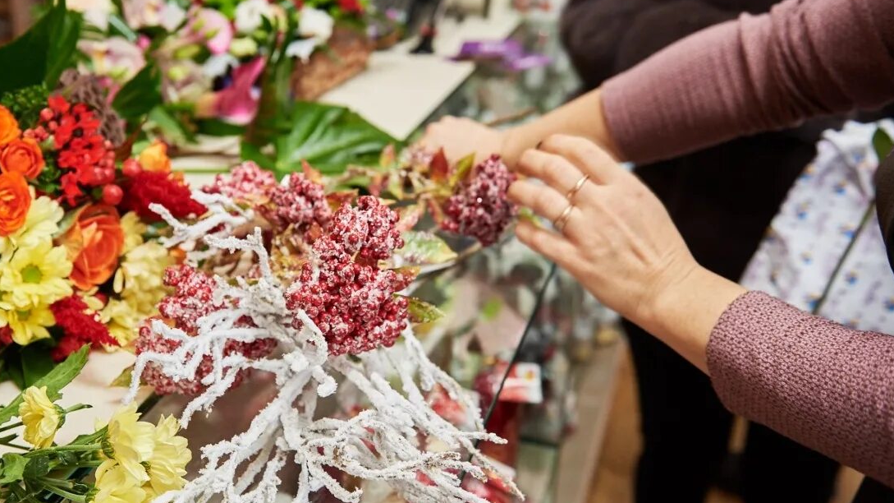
The red flower cluster at (x=355, y=281) measures 8 cm across.
Measured end to end, the red flower cluster at (x=355, y=281) is approximately 12 cm.
The camera sees the red flower cluster at (x=355, y=281) at a depth of 96 cm.
